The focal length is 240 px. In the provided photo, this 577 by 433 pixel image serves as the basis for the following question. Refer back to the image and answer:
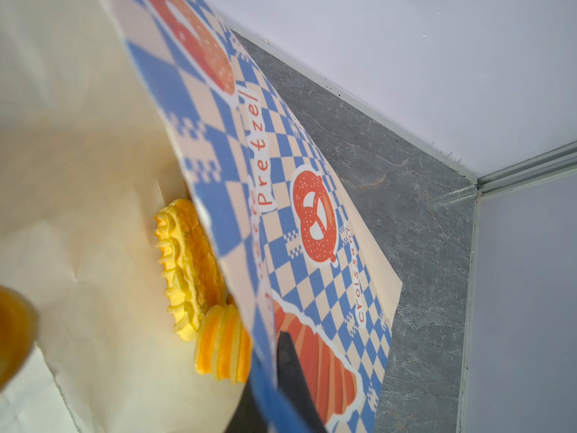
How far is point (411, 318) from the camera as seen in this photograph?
1.379ft

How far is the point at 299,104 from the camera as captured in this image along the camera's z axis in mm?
436

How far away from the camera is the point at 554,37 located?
34.2cm

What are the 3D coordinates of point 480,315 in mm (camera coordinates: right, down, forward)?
(358, 174, 484)

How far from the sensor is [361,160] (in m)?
0.457

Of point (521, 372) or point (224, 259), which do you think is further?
point (521, 372)

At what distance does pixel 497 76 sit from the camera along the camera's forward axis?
40.1 centimetres

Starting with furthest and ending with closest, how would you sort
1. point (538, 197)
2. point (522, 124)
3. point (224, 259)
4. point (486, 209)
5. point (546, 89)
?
point (486, 209) → point (538, 197) → point (522, 124) → point (546, 89) → point (224, 259)

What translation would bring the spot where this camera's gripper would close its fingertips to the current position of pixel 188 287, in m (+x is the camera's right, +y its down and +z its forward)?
(-0.073, 0.005, 0.093)

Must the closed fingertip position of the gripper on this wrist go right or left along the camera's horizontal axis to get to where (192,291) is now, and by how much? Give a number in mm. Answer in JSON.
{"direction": "left", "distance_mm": 69}

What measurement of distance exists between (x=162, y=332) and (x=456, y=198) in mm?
565

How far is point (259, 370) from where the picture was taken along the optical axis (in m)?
0.073

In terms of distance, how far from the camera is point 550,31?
337 mm

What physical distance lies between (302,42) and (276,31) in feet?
0.171

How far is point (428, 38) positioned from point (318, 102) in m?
0.187

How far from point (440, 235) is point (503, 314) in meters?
0.164

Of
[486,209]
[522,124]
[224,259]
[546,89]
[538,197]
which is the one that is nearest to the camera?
[224,259]

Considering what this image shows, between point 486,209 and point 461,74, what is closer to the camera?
point 461,74

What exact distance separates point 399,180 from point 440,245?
13.7cm

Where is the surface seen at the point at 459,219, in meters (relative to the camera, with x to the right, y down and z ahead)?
(0.342, 0.004, 0.511)

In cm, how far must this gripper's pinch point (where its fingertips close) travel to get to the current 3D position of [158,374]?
20.0

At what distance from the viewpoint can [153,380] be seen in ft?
0.738

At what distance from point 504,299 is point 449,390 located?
0.190m

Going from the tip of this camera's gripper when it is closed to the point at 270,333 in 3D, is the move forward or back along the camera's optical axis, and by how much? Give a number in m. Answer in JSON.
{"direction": "back", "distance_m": 0.021}

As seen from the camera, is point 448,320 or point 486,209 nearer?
point 448,320

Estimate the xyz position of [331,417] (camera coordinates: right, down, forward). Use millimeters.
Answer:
(16, 71, 96)

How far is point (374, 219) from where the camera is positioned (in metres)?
0.439
